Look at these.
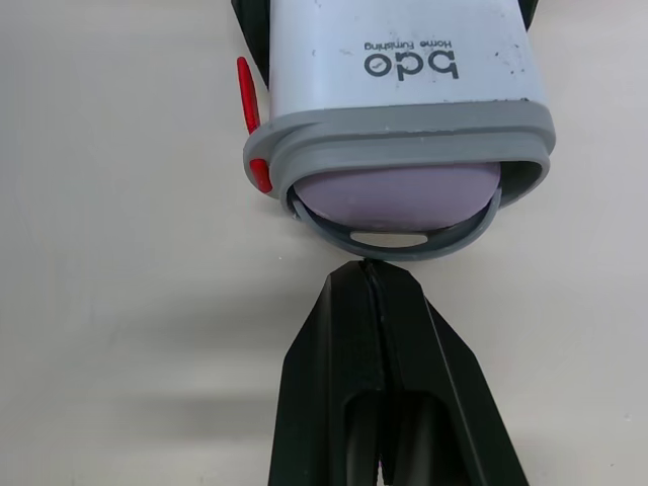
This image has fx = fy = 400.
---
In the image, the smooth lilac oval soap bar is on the right.
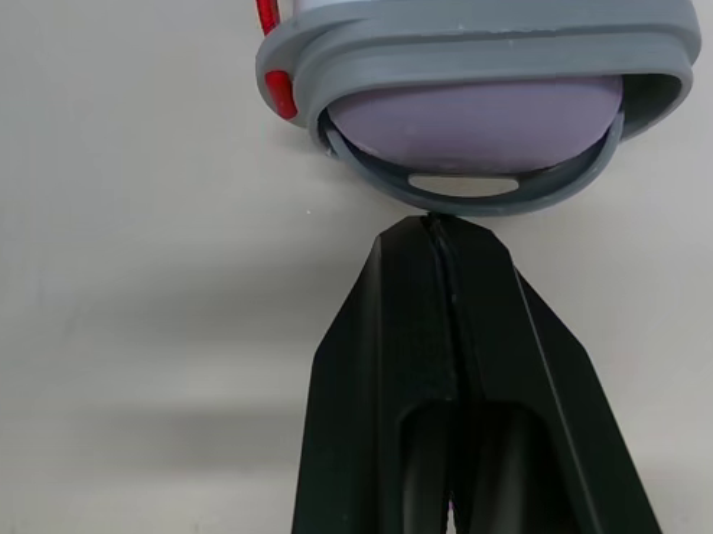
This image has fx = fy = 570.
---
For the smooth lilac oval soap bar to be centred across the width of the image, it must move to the left.
